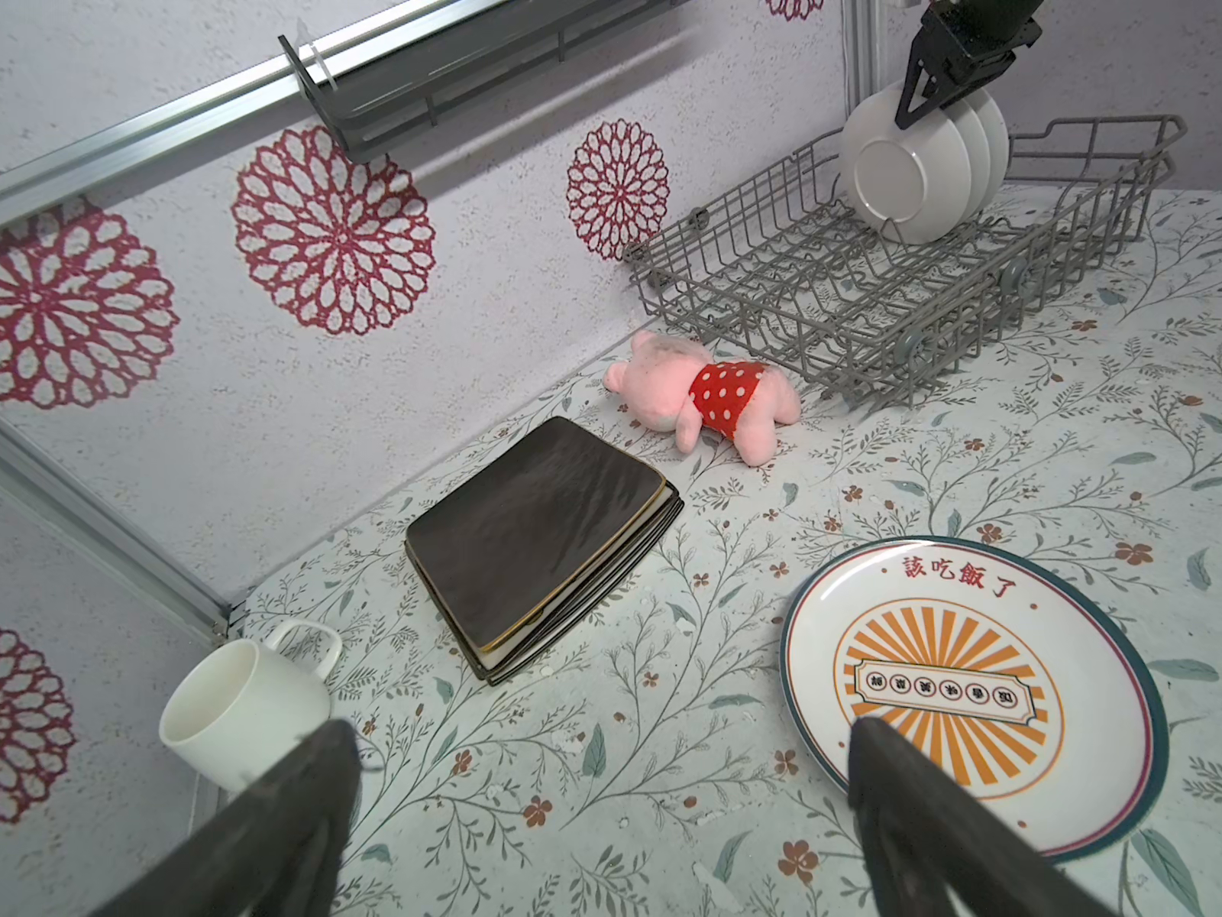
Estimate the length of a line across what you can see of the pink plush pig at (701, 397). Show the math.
Real span ≈ 9.4 cm
Edges: (684, 453), (713, 359)
Span in the image = √((713 − 684)² + (453 − 359)²) = 98 px
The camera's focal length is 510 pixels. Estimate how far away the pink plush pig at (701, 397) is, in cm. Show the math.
Distance = focal length × real span ÷ span in the image = 510 × 9.4 ÷ 98 = 48.9 cm
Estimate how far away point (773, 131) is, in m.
0.823
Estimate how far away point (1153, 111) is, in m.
0.600
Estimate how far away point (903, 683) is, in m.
0.307
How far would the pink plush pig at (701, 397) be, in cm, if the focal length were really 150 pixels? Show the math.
Distance = focal length × real span ÷ span in the image = 150 × 9.4 ÷ 98 = 14.4 cm
